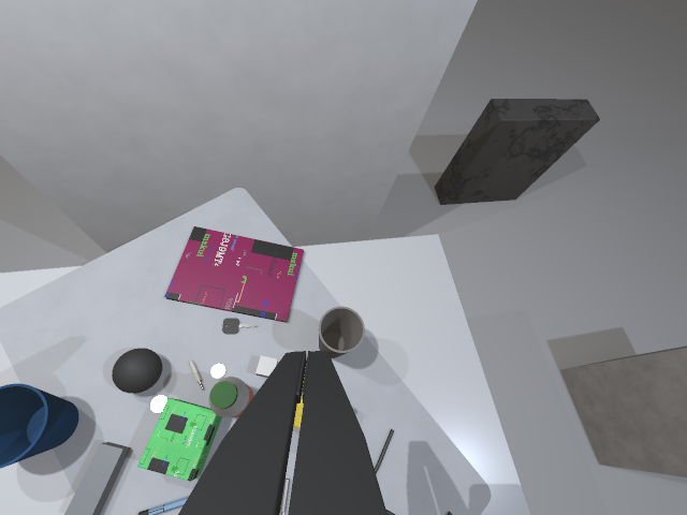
Query: Depth-wise, which is further back, the ball seen at (136,370) or the bottle seen at (230,397)?
Result: ball
Query: Of the box seen at (180,440) and the key seen at (234,325), which lies nearer to the camera?
Result: box
Query: distance the bottle seen at (230,397) and the key seen at (234,325)
I need it in millimeters. Number only.
Result: 182
Query: What's the 3D distance the ball seen at (136,370) to the cup seen at (340,330) (millimeters)? Number only.
Result: 300
Query: Which is nearer to us in this shot, the plug seen at (195,373) or the spot at pixel (287,112)?
Result: plug seen at (195,373)
Query: How far off is the spot at pixel (386,309) from whoever took this picture (millimeters)? Number only.
Result: 622
